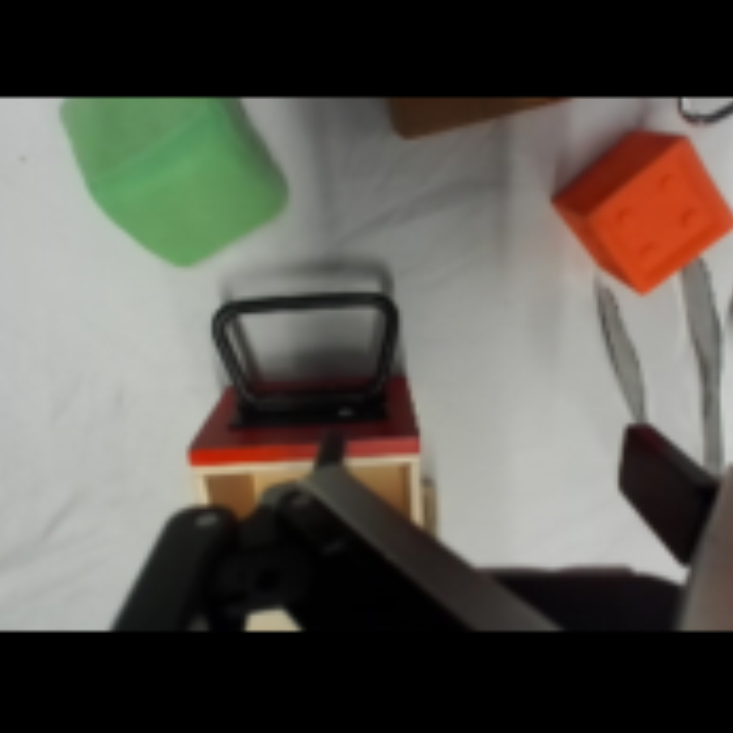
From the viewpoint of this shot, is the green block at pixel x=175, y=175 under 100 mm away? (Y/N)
N

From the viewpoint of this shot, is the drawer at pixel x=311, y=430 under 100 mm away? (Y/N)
N

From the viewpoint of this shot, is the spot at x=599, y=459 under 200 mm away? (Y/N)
N

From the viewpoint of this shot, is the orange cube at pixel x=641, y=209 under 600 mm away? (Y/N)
Y

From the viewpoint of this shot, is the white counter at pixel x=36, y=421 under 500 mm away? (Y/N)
Y

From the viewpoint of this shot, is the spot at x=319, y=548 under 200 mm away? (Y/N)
Y

